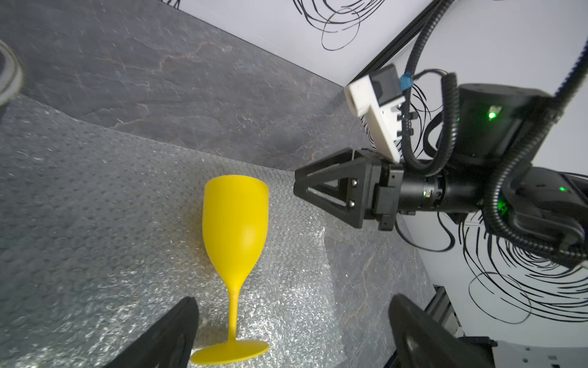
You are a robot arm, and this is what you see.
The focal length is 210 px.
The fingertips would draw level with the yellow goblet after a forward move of 11.6 centimetres.
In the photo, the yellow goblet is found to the left of the gripper.
